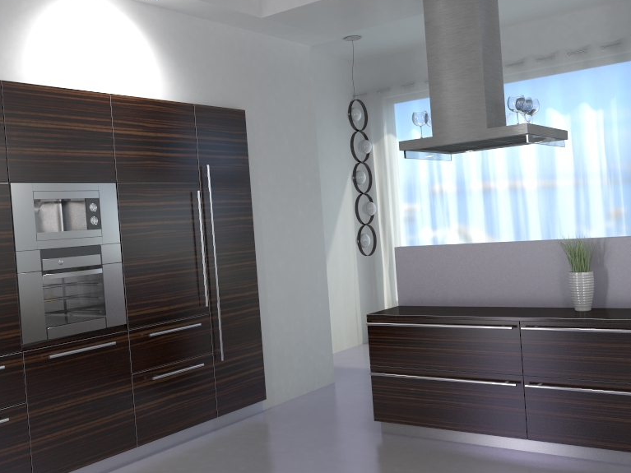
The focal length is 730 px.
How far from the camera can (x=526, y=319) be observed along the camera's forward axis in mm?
4547

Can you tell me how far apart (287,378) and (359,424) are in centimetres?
108

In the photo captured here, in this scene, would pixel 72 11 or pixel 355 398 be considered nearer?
pixel 72 11

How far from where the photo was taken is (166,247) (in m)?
5.20

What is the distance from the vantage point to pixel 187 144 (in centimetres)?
543

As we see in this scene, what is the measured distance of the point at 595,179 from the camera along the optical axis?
24.8ft

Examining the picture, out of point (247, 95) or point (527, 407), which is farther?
point (247, 95)

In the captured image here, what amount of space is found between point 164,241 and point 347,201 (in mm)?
4027

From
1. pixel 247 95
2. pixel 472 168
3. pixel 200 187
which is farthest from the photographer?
pixel 472 168

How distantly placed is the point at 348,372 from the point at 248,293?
1.95 metres

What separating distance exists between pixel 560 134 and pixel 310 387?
304cm

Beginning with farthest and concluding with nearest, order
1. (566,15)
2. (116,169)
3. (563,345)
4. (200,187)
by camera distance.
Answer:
1. (566,15)
2. (200,187)
3. (116,169)
4. (563,345)

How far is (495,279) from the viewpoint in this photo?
514 cm

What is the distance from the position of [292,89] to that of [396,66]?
2615 mm

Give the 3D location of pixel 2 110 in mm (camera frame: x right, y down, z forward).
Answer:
(-1832, -736, 4187)

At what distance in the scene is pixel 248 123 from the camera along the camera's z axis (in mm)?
6104

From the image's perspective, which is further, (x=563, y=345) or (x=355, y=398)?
(x=355, y=398)

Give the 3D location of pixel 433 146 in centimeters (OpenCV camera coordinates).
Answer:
(86, -67, 542)

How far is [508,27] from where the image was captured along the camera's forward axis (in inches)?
317

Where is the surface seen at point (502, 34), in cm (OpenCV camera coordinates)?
(204, -221, 811)

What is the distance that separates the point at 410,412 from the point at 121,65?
123 inches

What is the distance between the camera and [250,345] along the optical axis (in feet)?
19.4

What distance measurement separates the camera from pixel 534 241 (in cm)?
497
